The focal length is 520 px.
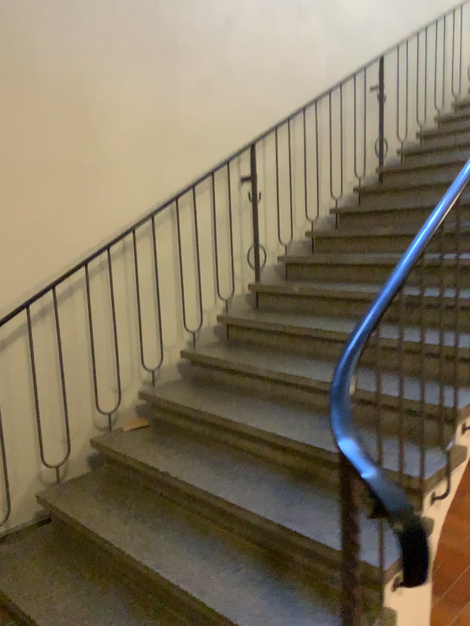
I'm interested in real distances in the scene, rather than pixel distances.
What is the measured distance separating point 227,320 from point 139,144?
1.17 meters

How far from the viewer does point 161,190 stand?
3.10 metres

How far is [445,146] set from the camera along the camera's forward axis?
398cm

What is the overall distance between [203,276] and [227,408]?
3.69ft

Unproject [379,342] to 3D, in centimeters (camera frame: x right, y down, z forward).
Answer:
(65, 16, 231)

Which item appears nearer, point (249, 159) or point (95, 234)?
point (95, 234)

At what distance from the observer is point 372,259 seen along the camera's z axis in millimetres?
3078

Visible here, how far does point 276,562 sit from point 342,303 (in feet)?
4.77

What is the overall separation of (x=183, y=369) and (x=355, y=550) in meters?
2.16

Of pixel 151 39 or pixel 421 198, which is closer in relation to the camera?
pixel 151 39

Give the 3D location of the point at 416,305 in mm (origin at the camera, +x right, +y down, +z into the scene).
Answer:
(807, -2, 2299)

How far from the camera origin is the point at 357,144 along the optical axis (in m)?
4.41

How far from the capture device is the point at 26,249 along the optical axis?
2.54m

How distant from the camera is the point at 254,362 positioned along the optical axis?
274 cm

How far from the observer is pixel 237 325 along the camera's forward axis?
317 centimetres

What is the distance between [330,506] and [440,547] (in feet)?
3.82

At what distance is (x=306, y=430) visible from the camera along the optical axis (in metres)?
2.16

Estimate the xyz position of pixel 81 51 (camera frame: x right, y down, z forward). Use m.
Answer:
(-0.78, -1.31, 2.66)

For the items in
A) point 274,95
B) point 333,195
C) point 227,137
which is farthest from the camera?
point 333,195

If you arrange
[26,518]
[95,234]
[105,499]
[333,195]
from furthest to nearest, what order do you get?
[333,195] → [95,234] → [26,518] → [105,499]

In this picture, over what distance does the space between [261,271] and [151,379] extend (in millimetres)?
1118

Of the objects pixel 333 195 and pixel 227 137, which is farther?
pixel 333 195

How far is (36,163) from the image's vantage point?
2.55 m
